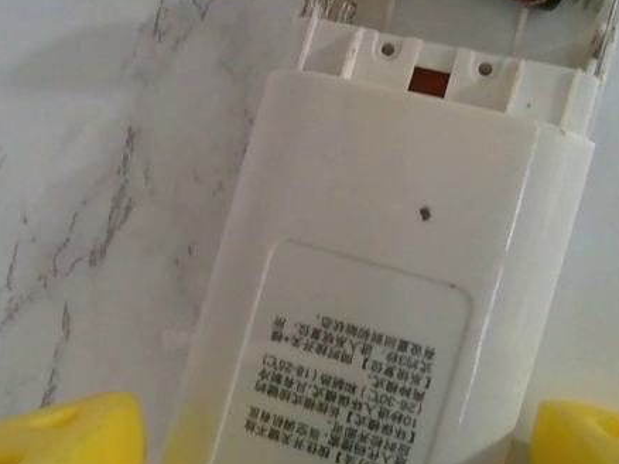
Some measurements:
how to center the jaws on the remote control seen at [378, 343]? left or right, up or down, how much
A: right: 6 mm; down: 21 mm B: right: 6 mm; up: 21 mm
B
